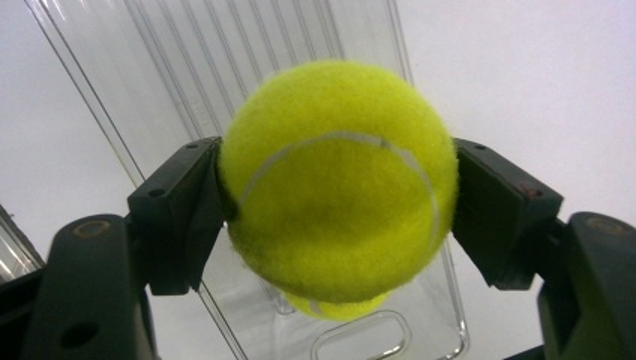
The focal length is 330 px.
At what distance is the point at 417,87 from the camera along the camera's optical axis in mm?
185

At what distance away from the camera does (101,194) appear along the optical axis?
0.175 metres

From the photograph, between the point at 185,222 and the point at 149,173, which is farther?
the point at 149,173

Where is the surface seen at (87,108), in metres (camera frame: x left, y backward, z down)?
(0.114, -0.161, -0.035)

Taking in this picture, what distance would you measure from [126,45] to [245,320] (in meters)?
0.175

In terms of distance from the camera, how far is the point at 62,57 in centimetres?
15.3

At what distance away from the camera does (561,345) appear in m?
0.065

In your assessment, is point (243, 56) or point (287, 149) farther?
point (243, 56)

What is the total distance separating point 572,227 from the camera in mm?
70

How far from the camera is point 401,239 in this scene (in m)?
0.085

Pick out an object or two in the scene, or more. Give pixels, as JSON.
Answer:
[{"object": "resting ball", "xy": [333, 306]}]

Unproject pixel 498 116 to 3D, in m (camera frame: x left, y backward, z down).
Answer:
(-0.112, -0.199, -0.039)

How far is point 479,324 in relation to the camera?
0.253 metres

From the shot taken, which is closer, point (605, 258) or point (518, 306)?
point (605, 258)

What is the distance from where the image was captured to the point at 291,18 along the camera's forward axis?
16.3 cm

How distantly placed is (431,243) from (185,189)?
6.6 cm

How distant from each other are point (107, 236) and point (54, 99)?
0.132 meters

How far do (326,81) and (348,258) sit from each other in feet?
0.151
